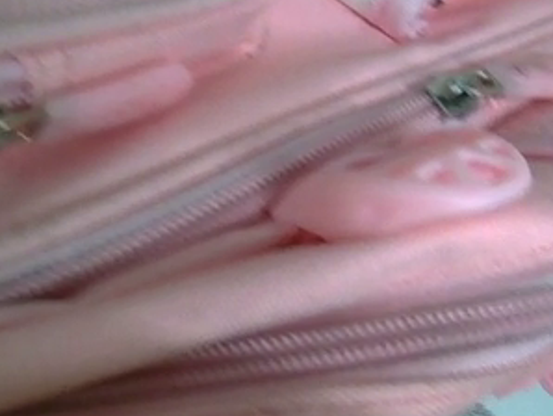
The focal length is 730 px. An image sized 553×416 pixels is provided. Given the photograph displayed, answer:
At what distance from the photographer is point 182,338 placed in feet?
0.344

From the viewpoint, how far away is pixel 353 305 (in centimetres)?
11.2

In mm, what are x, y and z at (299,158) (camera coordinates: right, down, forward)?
(4, -8, 122)

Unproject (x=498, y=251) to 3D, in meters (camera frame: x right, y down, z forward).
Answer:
(0.036, 0.007, 0.116)

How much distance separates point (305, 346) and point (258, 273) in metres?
0.014

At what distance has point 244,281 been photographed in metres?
0.109

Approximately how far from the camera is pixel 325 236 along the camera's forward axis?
11.8cm

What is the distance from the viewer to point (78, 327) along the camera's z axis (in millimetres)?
102

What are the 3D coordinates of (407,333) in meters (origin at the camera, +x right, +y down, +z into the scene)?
(0.021, 0.020, 0.114)

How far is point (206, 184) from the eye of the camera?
11.5cm

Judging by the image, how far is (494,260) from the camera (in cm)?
11.5

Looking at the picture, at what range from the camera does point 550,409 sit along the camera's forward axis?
0.945ft

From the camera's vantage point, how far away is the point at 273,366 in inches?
4.39
